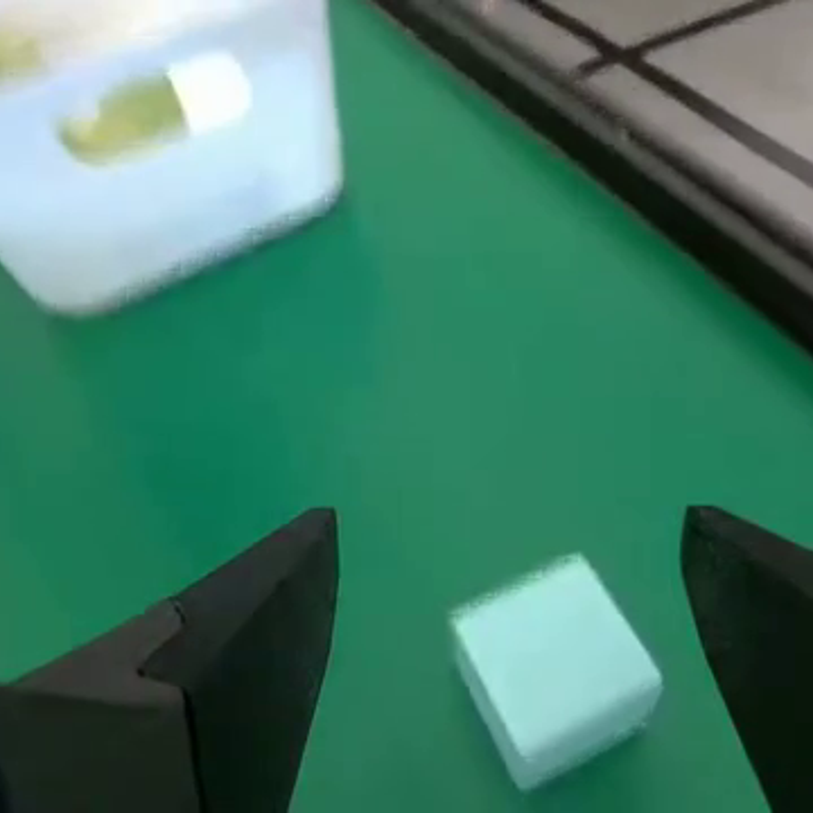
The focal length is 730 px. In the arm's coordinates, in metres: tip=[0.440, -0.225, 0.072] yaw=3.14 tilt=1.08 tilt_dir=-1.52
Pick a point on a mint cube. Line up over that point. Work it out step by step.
Mint cube: at (554, 669)
Going straight down, the gripper lands at: (513, 649)
Gap right in the image: about 0.007 m
Gap up in the image: about -0.004 m
Image right, in the arm's axes = (cos(yaw), sin(yaw)) = (cos(3.14), sin(3.14)) = (-1.000, 0.002)
Image up, in the arm's axes = (-sin(yaw), cos(yaw)) = (-0.002, -1.000)
Move = gap right * image right + gap up * image up = 0.007 * (-1.000, 0.002) + (-0.004) * (-0.002, -1.000) = (-0.007, 0.004) m
Goal = tip + move = (0.440, -0.225) + (-0.007, 0.004) = (0.433, -0.221) m
Distance to move = sqrt((-0.007)^2 + 0.004^2) = 0.008 m
Lined up before moving (within 0.02 m)? 0.008 < 0.02, so yes
